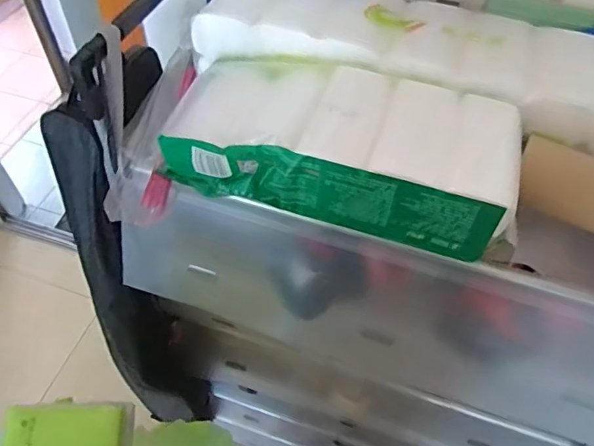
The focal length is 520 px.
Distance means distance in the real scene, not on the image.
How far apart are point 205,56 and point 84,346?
4.283ft

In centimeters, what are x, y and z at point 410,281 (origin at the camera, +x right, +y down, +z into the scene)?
(11.8, 6.1, 54.2)

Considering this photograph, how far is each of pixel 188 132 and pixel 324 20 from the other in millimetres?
192

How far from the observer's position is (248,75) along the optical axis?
554 mm

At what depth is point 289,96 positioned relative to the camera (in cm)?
51.1

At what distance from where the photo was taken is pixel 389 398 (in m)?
0.771

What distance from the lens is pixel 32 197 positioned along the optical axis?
89.78 inches

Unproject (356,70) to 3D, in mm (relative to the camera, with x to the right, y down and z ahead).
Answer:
(61, -155, 527)

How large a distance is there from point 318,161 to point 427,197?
3.88 inches

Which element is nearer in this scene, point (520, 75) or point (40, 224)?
point (520, 75)

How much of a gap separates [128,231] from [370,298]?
0.929 ft

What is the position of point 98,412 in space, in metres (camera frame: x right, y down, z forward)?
(-0.160, 0.153, 0.418)

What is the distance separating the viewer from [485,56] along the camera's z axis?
527mm

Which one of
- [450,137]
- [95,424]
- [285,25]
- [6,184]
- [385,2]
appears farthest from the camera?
[6,184]

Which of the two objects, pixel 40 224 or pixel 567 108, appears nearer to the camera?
pixel 567 108

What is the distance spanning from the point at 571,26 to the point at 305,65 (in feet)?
1.013

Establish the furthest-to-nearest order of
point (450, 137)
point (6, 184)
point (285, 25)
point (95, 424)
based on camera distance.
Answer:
point (6, 184)
point (285, 25)
point (450, 137)
point (95, 424)

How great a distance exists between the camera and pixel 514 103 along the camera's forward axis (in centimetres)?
49.9

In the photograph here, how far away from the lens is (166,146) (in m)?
0.497

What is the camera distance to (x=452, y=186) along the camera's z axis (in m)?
0.436

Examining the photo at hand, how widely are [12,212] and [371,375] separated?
5.543 feet

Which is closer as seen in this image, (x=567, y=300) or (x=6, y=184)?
(x=567, y=300)

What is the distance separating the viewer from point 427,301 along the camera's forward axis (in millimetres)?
549
